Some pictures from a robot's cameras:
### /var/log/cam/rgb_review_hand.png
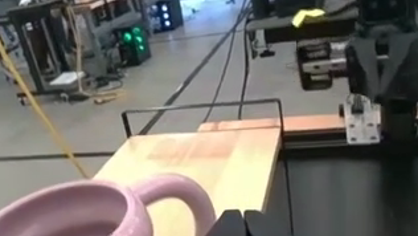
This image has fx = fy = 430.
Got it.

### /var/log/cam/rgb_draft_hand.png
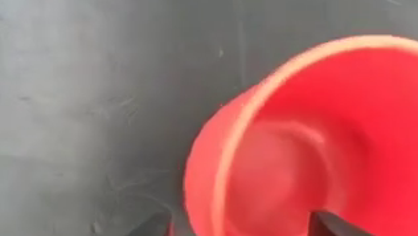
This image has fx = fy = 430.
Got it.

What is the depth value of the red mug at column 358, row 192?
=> About 0.18 m.
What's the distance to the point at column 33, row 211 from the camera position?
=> The camera is 0.17 m from the point at column 33, row 211.
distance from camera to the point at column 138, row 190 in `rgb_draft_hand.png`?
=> 0.18 m.
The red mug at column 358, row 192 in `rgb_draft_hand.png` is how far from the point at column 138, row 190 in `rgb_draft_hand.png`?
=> Roughly 0.09 m in a straight line.
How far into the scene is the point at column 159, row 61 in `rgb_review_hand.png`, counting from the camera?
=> The camera is 5.28 m from the point at column 159, row 61 in `rgb_review_hand.png`.
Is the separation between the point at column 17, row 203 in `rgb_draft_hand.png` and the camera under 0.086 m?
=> no
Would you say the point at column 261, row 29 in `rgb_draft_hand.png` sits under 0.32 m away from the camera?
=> yes
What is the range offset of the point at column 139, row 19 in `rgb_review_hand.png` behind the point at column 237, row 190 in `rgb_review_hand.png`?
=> 4.97 m.
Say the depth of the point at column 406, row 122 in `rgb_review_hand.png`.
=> Somewhere near 0.68 m.
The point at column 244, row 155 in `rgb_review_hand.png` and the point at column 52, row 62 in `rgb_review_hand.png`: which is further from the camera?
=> The point at column 52, row 62 in `rgb_review_hand.png`, by depth.
